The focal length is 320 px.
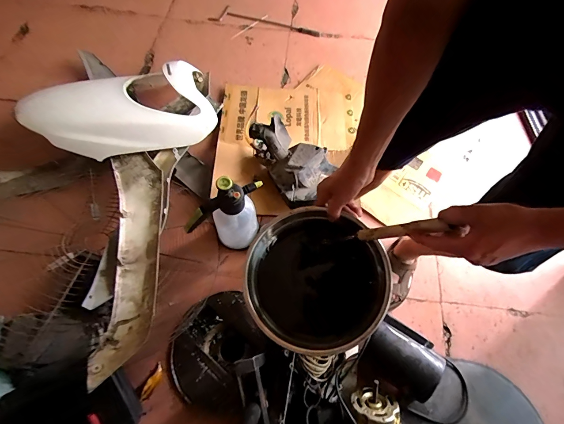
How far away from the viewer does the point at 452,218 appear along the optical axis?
0.42 meters

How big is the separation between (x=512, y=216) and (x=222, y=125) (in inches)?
39.39

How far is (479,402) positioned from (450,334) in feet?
0.57

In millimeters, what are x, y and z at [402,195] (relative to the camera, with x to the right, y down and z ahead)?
(426, -60, 1136)

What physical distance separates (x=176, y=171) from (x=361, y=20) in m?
1.36

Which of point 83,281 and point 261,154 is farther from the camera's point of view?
point 261,154

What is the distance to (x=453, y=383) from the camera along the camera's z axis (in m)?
0.84

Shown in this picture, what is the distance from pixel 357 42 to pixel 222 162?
0.87m

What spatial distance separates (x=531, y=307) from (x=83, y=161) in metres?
1.50

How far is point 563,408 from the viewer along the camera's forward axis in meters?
0.87

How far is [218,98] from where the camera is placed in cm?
124.2

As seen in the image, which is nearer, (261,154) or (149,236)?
(149,236)

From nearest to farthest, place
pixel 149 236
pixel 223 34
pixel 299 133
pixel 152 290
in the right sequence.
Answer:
pixel 152 290
pixel 149 236
pixel 299 133
pixel 223 34

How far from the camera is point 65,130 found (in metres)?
0.94

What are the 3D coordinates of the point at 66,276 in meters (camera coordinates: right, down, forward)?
(-0.536, 0.160, 0.806)

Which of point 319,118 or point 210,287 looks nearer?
point 210,287

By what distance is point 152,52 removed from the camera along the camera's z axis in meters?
1.37

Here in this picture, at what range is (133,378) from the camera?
0.85 m

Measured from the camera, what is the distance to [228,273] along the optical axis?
39.58 inches

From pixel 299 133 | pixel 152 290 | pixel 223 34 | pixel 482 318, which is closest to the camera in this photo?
pixel 152 290

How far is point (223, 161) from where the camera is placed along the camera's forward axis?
1100 mm

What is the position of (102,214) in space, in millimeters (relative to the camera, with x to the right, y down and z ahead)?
(-511, 6, 922)

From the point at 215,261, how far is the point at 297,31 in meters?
1.13
